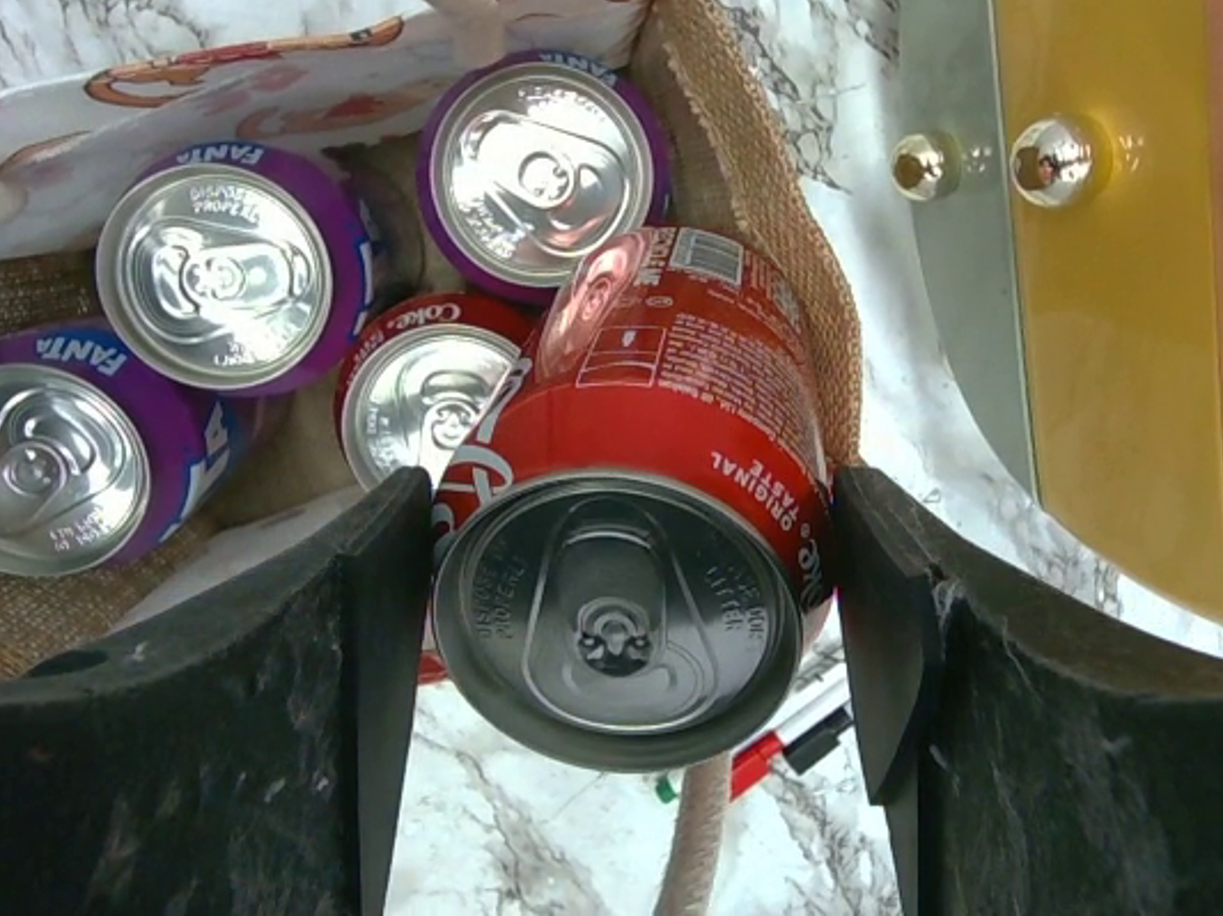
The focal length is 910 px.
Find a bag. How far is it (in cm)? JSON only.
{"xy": [42, 159], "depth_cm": 20.1}
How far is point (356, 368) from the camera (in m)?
0.225
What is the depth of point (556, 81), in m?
0.218
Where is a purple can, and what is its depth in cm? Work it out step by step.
Pixel: (547, 159)
Edge pixels: (437, 238), (638, 94)
Span in the image = √((638 − 437)² + (238 − 94)²) = 247 px
Actual span ≈ 6.1 cm
Distance = focal length × actual span ÷ span in the image = 910 × 6.1 ÷ 247 = 22.5 cm
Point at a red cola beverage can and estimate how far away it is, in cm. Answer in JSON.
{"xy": [634, 503], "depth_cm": 12.0}
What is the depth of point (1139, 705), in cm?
5.4
